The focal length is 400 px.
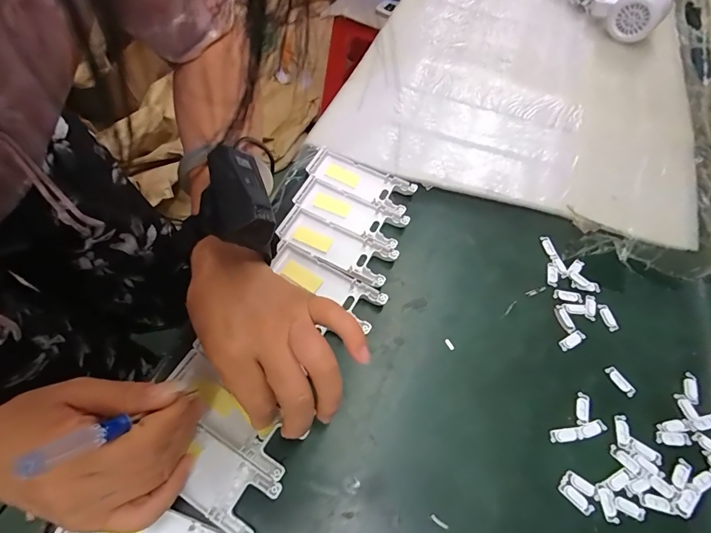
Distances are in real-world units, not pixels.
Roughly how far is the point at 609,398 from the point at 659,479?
5.6cm

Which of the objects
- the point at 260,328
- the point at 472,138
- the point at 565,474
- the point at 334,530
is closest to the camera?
the point at 260,328

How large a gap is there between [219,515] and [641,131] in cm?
54.3

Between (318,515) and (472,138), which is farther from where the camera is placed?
(472,138)

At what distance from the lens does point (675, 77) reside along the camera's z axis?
1.657 feet

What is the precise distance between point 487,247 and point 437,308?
3.20 inches

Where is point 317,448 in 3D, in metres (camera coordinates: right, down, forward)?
(-0.028, 0.129, 0.288)

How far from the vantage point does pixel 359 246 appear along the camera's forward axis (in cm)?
36.5

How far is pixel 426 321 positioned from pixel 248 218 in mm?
179

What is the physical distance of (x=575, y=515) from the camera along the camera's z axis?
280 mm

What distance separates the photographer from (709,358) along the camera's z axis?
33.6cm

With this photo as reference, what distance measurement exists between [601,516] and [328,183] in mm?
334

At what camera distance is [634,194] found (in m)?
0.410

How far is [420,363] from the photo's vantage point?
0.324 meters

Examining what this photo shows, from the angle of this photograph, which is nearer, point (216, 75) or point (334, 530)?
point (334, 530)

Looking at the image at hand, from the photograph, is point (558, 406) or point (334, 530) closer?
point (334, 530)

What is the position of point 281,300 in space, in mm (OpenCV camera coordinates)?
(-48, 22, 255)

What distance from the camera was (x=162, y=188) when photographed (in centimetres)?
101.8

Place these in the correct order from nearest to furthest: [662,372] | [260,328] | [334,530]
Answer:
[260,328] → [334,530] → [662,372]

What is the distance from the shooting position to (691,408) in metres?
0.317

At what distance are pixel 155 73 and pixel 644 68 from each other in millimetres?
1254

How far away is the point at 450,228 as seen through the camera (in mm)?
389

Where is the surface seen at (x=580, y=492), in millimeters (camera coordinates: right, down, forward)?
(154, 155, 287)
